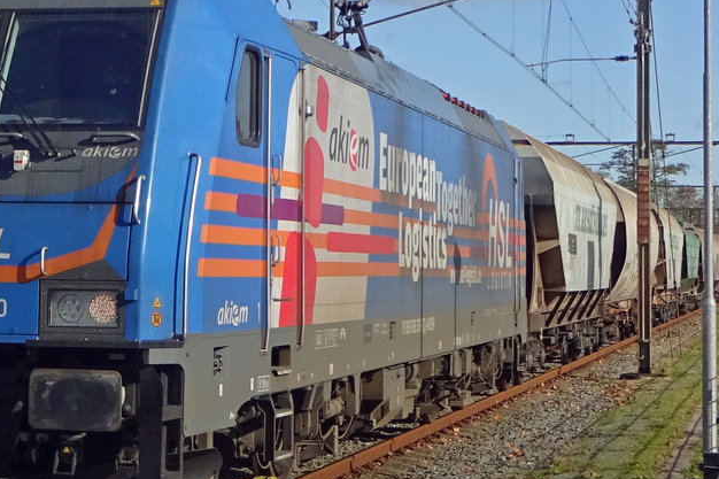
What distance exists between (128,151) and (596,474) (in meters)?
7.08

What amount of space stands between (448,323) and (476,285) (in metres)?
1.72

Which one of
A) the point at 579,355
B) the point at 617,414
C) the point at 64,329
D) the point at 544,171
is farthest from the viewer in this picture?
the point at 579,355

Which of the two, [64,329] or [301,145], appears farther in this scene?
[301,145]

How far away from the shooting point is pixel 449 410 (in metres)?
18.4

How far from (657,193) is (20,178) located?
6706cm

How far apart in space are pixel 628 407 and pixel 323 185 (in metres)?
10.7

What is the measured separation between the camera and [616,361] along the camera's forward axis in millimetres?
30623

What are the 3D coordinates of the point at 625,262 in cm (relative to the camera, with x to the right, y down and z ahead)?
(639, 54, 3352)

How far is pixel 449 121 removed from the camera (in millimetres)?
16123

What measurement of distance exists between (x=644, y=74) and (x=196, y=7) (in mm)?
17431

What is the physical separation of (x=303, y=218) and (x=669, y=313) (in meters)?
38.5

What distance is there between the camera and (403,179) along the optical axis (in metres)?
13.5

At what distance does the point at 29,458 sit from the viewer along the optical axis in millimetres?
8451

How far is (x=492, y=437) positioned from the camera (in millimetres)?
16472

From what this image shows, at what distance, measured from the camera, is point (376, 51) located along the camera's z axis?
14.0m

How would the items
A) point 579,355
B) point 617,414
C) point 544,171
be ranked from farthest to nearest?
1. point 579,355
2. point 544,171
3. point 617,414

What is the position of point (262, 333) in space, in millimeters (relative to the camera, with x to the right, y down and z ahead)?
(-682, 661, 9554)

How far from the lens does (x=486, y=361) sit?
19.2 metres

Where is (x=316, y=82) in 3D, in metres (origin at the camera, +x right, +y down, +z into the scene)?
(-0.34, -1.23, 10.61)

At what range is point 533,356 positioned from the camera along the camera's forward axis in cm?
2394
